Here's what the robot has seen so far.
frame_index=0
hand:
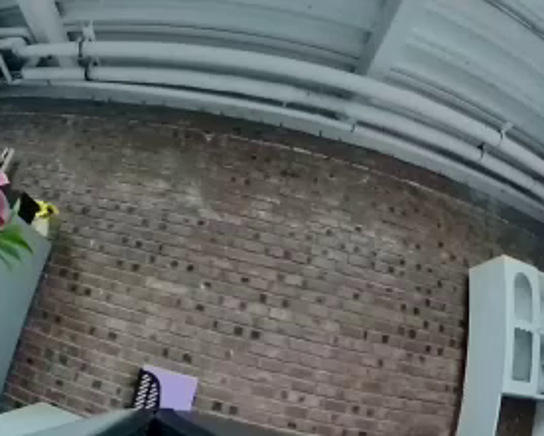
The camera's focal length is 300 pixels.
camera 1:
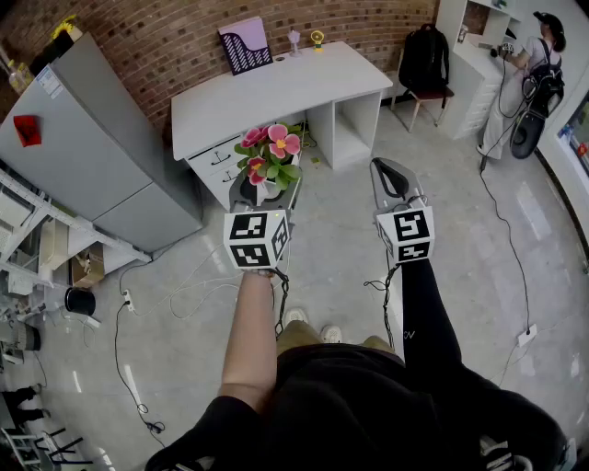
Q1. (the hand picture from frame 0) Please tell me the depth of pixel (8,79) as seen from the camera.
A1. Around 1.41m.

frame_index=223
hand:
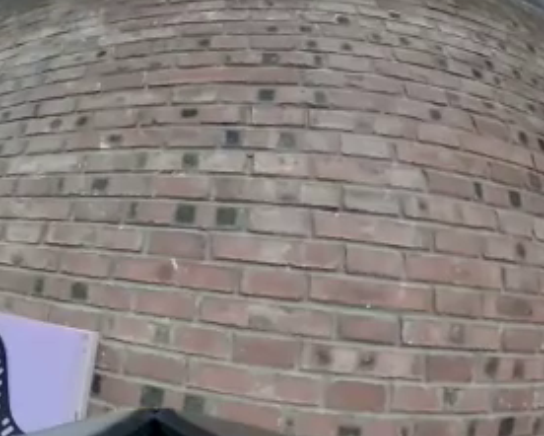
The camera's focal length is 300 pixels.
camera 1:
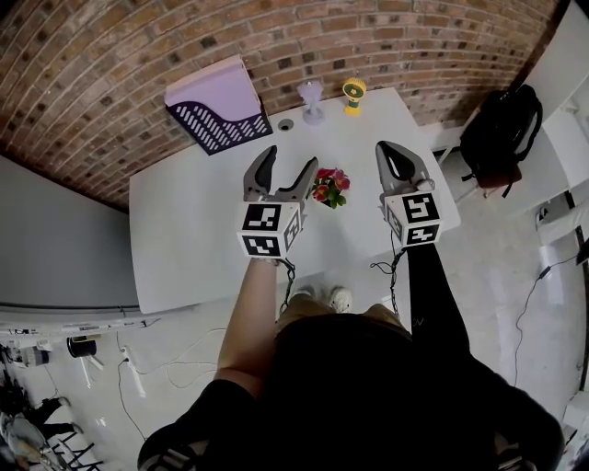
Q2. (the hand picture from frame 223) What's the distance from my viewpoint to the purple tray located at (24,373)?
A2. 0.34m, roughly.

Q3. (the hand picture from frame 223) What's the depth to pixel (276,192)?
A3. The depth is 0.60m.

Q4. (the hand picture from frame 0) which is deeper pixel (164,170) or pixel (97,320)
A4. Pixel (164,170) lies farther out.

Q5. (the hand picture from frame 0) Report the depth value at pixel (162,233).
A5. The camera is 1.41m from pixel (162,233).

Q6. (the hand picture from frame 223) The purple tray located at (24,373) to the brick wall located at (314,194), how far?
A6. Looks like 0.63m.

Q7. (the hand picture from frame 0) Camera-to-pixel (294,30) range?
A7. Looks like 1.72m.

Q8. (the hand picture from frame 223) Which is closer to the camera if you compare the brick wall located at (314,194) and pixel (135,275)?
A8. Looks like pixel (135,275).

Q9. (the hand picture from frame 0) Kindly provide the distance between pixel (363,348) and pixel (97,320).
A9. The distance is about 1.30m.

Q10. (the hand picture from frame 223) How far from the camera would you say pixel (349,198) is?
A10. Roughly 0.62m from the viewpoint.

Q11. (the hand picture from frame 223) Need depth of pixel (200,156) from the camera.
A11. Maybe 0.61m.

